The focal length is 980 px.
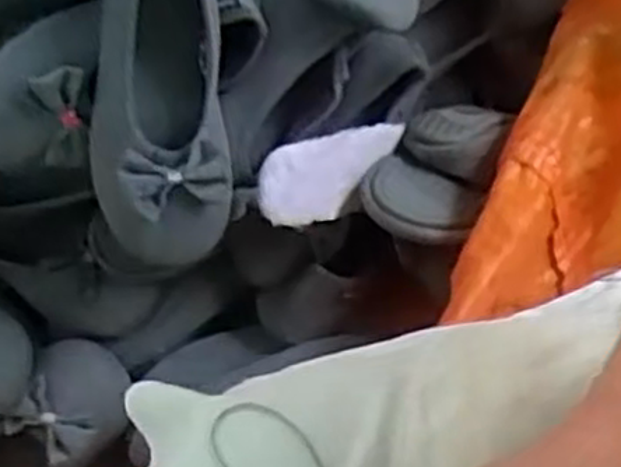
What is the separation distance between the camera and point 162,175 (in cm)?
68.7

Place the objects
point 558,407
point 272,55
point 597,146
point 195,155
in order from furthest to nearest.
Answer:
point 597,146 → point 272,55 → point 195,155 → point 558,407

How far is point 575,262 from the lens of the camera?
853 millimetres

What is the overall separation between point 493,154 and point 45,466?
0.450 meters

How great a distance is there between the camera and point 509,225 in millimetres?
759

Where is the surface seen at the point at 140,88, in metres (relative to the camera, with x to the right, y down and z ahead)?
(-0.121, -0.102, 0.710)

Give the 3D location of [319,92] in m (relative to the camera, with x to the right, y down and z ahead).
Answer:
(0.008, -0.115, 0.817)

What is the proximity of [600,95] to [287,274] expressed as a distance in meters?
0.321

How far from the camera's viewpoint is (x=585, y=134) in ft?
2.747

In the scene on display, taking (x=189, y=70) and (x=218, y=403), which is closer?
(x=218, y=403)

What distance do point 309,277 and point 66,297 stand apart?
20.0 cm

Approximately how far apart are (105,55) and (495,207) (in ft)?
1.043

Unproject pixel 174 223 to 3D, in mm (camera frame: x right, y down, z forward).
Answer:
(-97, -7, 704)

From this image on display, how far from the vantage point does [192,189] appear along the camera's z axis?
0.697m

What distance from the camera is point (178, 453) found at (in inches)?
17.85

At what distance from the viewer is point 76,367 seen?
0.785 m

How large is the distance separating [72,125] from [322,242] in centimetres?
23.1

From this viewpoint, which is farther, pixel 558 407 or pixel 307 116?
pixel 307 116

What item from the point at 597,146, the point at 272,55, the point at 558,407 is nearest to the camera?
the point at 558,407

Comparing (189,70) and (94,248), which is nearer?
(189,70)

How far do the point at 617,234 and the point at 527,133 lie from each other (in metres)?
0.161

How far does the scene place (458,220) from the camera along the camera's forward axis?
2.634 feet

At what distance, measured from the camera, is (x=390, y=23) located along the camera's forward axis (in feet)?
2.579
